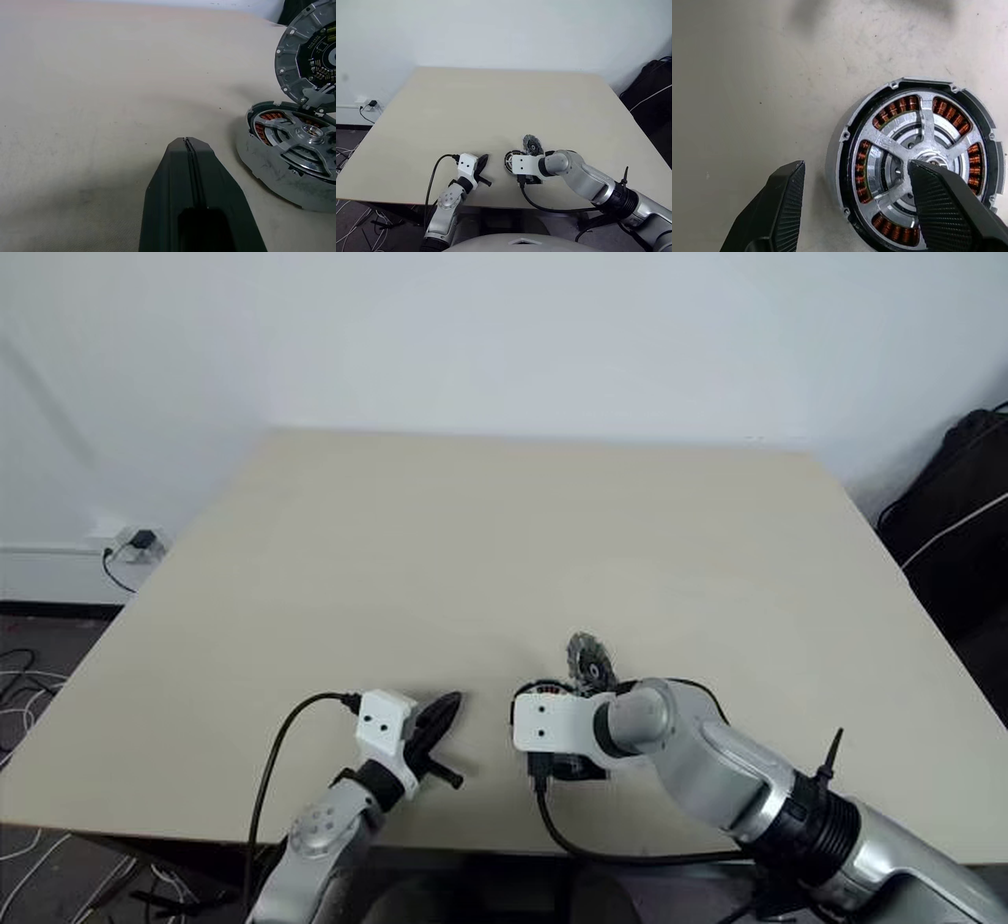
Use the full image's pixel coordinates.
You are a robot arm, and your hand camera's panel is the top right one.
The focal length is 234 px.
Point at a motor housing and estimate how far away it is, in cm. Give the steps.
Position in the image: (899, 154)
Opposite edges: (847, 218), (985, 109)
Size in the image = sqrt((985 - 847)^2 + (218 - 109)^2) = 176 px
True size: about 9.1 cm
Depth = focal length * true size / size in the image = 234 * 9.1 / 176 = 12.1 cm
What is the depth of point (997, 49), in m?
0.16
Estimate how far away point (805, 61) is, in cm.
12.7
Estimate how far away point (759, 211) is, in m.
0.07
